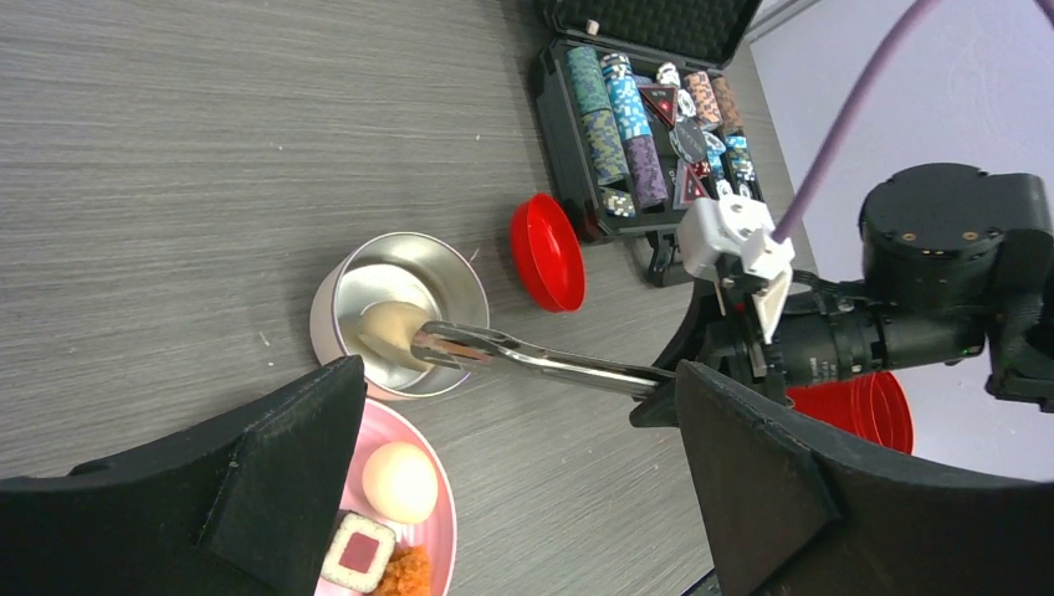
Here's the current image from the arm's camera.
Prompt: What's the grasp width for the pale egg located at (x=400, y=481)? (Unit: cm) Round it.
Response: 5 centimetres

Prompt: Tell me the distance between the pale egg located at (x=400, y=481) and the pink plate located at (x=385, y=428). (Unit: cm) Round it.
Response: 4 centimetres

